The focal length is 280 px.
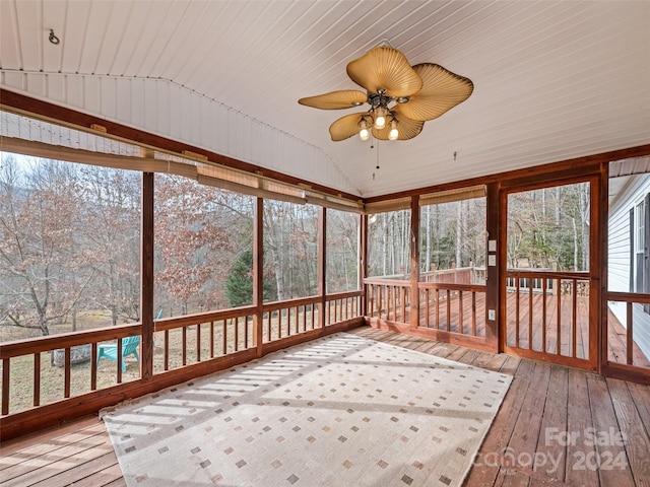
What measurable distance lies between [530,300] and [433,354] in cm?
145

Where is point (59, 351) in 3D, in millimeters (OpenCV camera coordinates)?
(-2416, 984, 2504)

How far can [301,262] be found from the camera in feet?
17.3

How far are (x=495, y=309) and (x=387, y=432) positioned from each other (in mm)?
2569

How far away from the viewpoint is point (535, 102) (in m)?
2.66

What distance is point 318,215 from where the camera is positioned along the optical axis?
4.60m

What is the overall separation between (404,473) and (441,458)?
0.98 feet

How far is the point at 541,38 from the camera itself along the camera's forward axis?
196 cm

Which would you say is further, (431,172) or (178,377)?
(431,172)

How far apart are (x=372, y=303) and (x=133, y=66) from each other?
467 centimetres

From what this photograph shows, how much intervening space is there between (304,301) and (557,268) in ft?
11.0

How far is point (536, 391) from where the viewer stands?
2701mm

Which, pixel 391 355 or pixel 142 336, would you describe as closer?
pixel 142 336

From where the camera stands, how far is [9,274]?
6.89 feet

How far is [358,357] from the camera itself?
354cm

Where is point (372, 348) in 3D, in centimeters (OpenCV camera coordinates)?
(66, 148, 387)

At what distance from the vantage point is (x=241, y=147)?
3303 millimetres

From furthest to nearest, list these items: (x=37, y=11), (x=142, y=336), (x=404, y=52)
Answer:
(x=142, y=336), (x=404, y=52), (x=37, y=11)

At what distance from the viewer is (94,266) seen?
254 centimetres

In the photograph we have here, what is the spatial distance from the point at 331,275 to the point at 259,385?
2695mm

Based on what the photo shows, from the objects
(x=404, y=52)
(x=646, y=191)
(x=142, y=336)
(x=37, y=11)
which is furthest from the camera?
(x=646, y=191)

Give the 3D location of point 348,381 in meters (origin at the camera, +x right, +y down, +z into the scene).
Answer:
(0.25, 1.44, 2.87)

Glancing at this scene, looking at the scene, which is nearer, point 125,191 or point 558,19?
point 558,19
